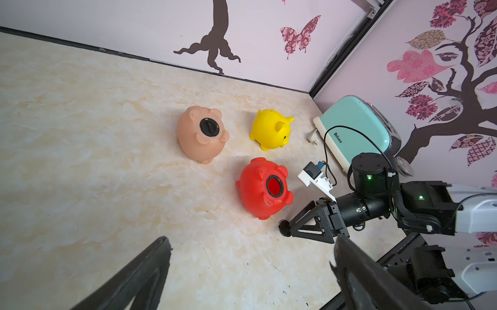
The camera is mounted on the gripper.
(1) From the camera, which is not to the right of the other, the peach pig at pixel (193,145) or the yellow pig at pixel (268,128)?
Solution: The peach pig.
(2) If the image were flipped so that left becomes right, which side of the yellow pig at pixel (268,128) would the peach pig at pixel (193,145) be on, right or left?
Solution: Right.
